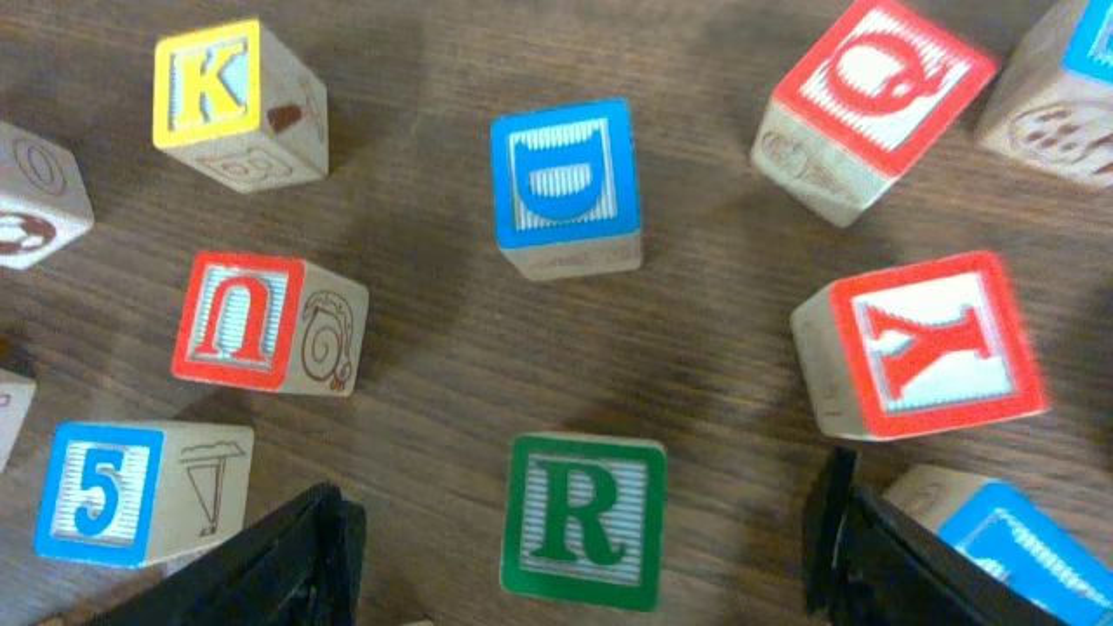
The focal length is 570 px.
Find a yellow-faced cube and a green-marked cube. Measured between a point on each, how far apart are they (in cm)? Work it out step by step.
Yellow-faced cube: pixel (240, 101), depth ~ 13.7 cm
Green-marked cube: pixel (585, 506), depth ~ 10.6 cm
Offset in the image plane ~ 12.1 cm
Depth offset = 13.7 - 10.6 = 3.1 cm
Total distance = sqrt(offset in the image plane**2 + depth offset**2) = sqrt(12.1**2 + 3.1**2) = 12.5 cm
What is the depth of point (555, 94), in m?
0.16
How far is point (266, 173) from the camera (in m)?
0.16
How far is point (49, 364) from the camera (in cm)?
17.0
